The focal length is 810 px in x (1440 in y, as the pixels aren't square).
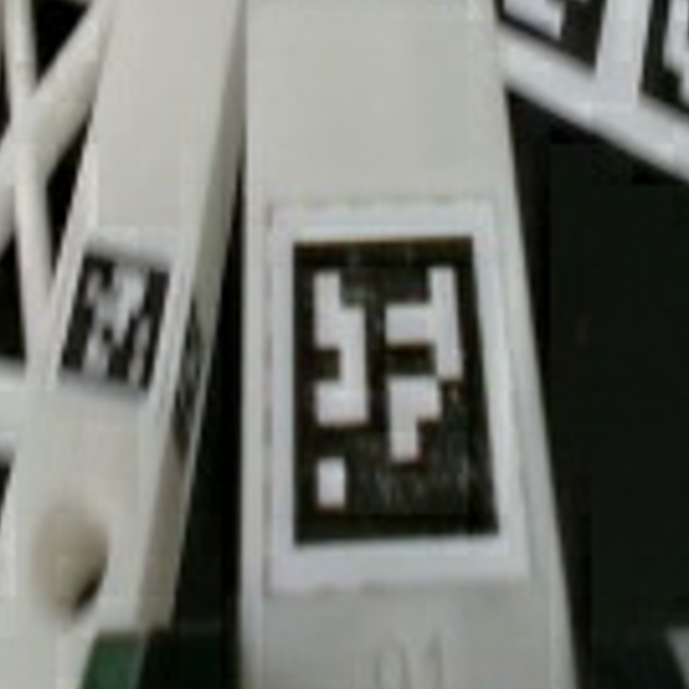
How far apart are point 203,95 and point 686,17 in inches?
6.07

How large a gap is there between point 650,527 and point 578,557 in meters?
0.02

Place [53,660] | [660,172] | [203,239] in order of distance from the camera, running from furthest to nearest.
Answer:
[660,172] → [203,239] → [53,660]

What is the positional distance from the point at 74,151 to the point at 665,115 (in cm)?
17.2

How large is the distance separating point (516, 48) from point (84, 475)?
147mm

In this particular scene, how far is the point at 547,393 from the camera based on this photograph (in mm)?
214

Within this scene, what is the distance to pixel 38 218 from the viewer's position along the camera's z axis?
20.0 centimetres

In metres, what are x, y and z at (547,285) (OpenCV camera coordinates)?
(0.056, -0.009, 0.223)

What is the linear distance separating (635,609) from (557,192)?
0.07 meters

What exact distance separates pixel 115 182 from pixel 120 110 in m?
0.01

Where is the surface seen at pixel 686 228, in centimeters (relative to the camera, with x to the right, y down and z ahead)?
(9.7, -1.9, 23.0)

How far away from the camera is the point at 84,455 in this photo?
6.79 inches

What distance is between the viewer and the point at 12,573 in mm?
164

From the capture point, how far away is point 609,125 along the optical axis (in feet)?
0.79

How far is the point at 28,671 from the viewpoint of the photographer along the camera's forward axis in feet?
0.52

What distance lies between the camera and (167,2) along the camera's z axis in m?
0.21

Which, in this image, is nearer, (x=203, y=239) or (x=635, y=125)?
(x=203, y=239)

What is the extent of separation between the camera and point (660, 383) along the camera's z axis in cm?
21.6

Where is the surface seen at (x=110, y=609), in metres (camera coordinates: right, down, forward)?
(-0.046, 0.029, 0.164)

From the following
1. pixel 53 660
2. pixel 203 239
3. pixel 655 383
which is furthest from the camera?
pixel 655 383

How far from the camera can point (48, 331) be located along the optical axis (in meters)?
0.18

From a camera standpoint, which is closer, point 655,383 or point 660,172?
point 655,383
